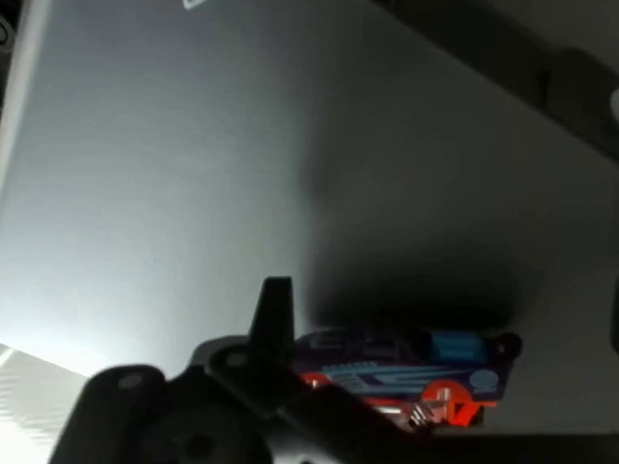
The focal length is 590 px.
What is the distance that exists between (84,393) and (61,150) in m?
0.08

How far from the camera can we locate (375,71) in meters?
0.13

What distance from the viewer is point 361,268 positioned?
0.571 ft

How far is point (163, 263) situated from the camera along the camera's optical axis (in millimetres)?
189

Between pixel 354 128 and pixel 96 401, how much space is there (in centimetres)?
8.0

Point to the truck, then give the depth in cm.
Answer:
(414, 363), 16.4 cm

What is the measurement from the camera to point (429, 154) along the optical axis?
14.2cm

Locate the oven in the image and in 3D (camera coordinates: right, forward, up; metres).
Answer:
(167, 176), at (-0.038, 0.163, 0.015)

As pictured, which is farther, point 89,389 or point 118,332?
point 118,332

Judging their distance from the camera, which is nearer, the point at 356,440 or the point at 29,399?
the point at 356,440

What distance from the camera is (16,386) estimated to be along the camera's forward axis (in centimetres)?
51.0

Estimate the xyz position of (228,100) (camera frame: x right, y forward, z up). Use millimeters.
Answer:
(-19, 142, 31)

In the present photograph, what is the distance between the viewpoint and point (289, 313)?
13.9 centimetres

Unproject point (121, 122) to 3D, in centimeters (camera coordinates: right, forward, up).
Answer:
(-4.7, 15.3, 2.8)

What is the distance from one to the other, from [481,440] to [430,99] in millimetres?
74

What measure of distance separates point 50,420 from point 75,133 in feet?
1.46

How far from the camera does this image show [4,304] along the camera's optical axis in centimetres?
22.1

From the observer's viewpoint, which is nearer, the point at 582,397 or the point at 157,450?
the point at 157,450

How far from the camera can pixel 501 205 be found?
0.487ft
